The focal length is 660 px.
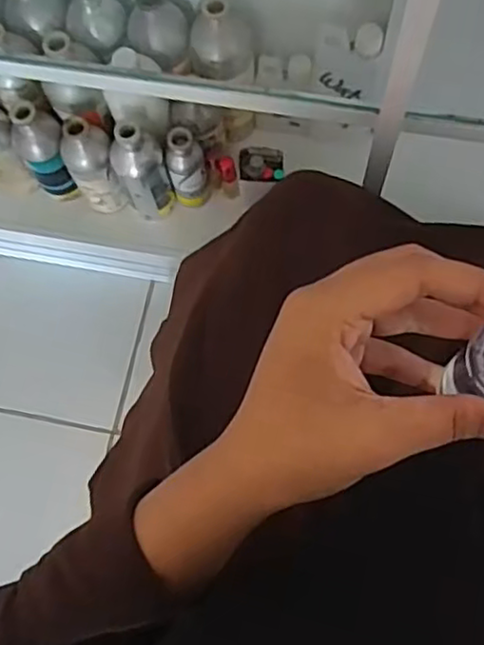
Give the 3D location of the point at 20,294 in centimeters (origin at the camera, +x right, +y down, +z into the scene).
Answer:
(-37.9, -4.7, 114.6)

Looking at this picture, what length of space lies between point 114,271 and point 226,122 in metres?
0.321

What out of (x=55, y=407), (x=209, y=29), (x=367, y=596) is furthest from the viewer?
(x=55, y=407)

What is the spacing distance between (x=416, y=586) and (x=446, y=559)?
0.023 m

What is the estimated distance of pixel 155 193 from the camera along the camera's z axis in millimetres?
977

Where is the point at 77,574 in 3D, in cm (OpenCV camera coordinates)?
(-7.6, 11.6, 30.1)

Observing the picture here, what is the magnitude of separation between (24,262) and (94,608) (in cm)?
93.5

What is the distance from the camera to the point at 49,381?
1.128m

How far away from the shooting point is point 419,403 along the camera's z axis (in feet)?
0.866

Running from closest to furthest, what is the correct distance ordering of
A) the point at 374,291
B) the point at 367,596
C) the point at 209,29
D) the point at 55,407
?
the point at 374,291, the point at 367,596, the point at 209,29, the point at 55,407

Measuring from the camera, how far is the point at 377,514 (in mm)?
380

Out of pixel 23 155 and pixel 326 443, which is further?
pixel 23 155

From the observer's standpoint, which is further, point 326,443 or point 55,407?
point 55,407

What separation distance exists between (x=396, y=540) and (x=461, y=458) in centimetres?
6.2

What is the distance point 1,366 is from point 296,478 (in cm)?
96.0

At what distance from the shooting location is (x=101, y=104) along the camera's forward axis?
3.008ft

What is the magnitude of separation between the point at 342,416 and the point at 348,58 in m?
0.743

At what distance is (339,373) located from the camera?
26.3cm

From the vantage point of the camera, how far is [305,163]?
3.509ft

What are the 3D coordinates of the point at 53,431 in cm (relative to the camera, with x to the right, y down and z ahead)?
(-32.6, 19.0, 114.6)

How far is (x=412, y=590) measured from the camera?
0.368 meters

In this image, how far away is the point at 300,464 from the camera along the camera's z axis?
0.873 ft

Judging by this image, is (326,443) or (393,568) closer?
(326,443)
